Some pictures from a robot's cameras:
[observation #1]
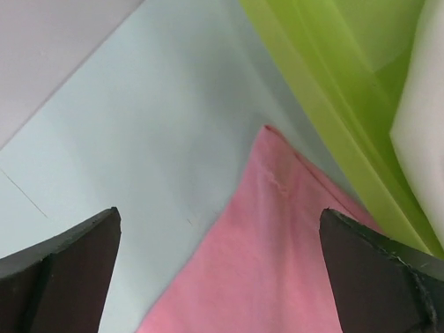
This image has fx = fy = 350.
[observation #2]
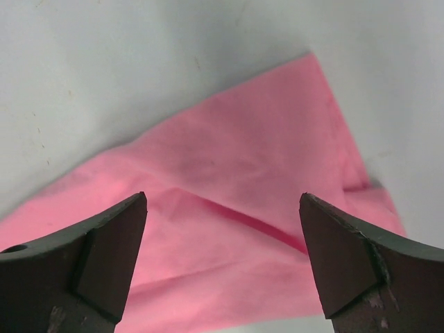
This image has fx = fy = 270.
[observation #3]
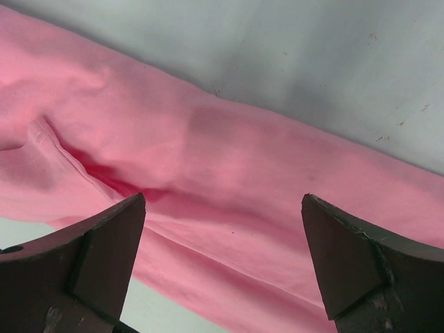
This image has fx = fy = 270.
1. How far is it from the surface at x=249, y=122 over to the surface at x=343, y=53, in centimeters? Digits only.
7.6
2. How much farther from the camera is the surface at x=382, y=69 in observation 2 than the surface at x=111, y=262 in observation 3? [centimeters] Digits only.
6.3
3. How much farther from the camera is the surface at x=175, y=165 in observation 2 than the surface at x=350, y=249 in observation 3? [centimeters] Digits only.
11.9
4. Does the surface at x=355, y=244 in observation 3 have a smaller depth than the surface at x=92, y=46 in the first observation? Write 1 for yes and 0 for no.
1
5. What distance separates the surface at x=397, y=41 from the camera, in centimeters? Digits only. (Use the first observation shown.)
16.5
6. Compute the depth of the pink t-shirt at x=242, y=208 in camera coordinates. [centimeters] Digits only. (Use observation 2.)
20.2
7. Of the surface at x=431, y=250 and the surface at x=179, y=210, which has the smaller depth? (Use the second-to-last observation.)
surface at x=431, y=250
